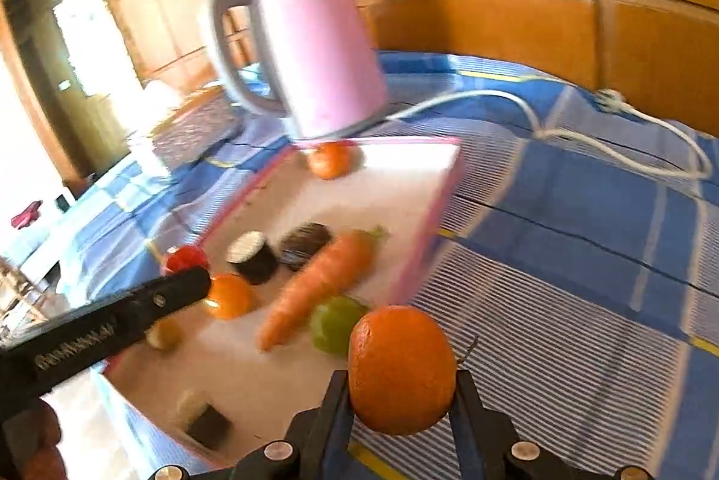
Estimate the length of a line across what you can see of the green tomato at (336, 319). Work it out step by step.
Real size ≈ 3.2 cm
Endpoints: (321, 350), (348, 297)
Size in pixels = √((348 - 321)² + (350 - 297)²) = 59 px
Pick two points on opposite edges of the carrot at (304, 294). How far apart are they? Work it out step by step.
Real size ≈ 10.5 cm
Endpoints: (256, 335), (381, 230)
Size in pixels = √((381 - 256)² + (335 - 230)²) = 163 px
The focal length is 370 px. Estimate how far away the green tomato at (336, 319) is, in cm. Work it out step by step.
Depth = focal length · real size / size in pixels = 370 · 3.2 / 59 = 20.1 cm
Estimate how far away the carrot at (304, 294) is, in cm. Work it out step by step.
Depth = focal length · real size / size in pixels = 370 · 10.5 / 163 = 23.8 cm
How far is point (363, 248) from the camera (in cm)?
23.2
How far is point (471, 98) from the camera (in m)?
0.42
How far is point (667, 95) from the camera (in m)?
0.32
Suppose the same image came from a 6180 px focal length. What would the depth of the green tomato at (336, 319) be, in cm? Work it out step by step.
Depth = focal length · real size / size in pixels = 6180 · 3.2 / 59 = 335.2 cm
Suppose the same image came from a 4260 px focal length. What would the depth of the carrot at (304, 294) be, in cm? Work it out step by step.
Depth = focal length · real size / size in pixels = 4260 · 10.5 / 163 = 274.4 cm
